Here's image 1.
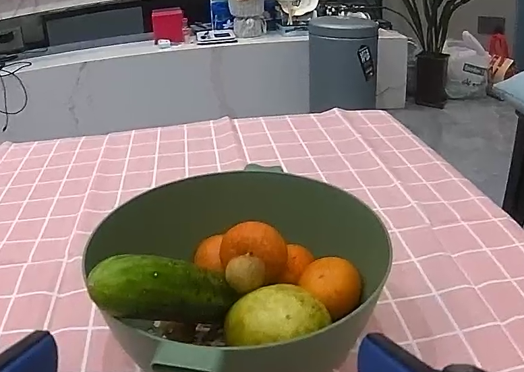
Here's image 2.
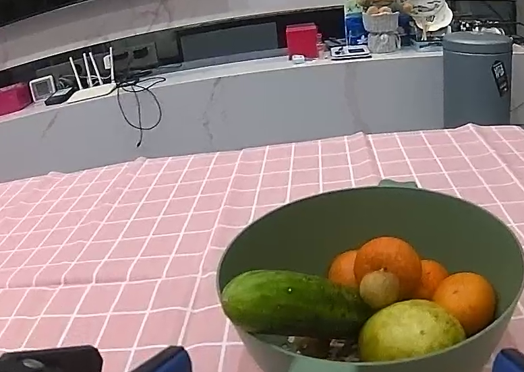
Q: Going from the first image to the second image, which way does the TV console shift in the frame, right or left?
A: Right
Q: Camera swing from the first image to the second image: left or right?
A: Left
